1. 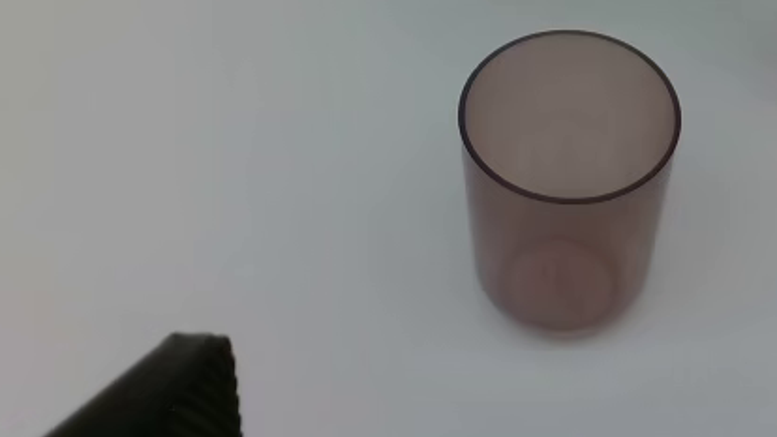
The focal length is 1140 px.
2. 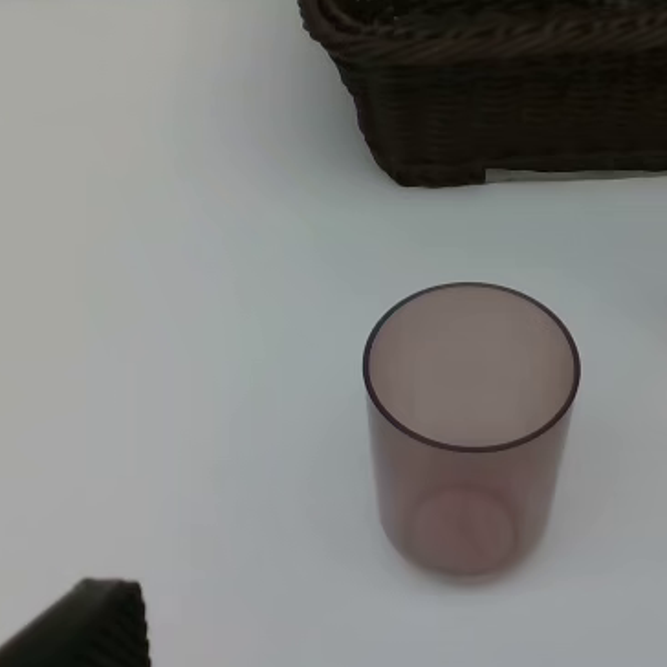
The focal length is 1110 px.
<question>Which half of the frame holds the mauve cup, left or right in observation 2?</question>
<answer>Right</answer>
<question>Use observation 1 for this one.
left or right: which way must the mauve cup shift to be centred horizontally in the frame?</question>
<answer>Left</answer>
